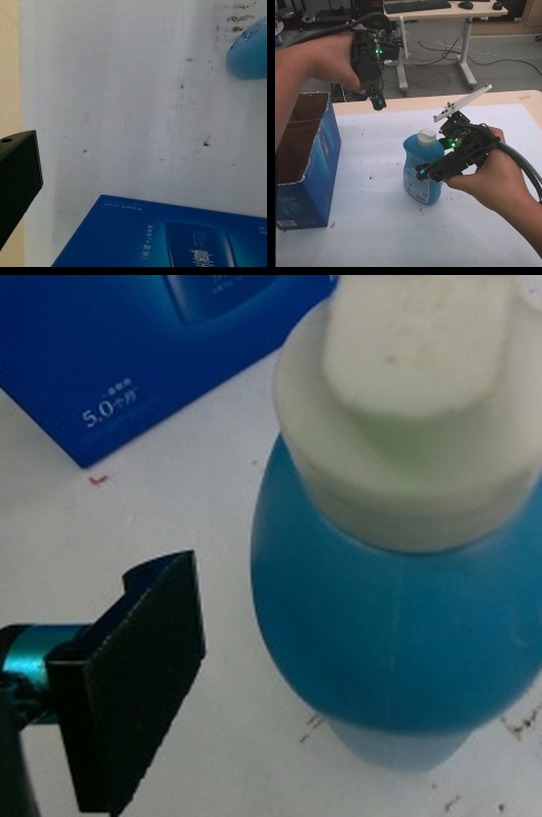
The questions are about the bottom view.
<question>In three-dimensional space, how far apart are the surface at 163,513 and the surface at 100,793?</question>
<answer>I'd say 221mm.</answer>
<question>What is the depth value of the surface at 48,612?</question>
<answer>Roughly 272mm from the viewpoint.</answer>
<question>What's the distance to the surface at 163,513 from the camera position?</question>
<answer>283mm or so.</answer>
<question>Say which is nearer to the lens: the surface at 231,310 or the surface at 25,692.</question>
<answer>Should be the surface at 25,692.</answer>
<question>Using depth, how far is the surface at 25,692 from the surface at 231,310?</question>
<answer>approx 254mm</answer>
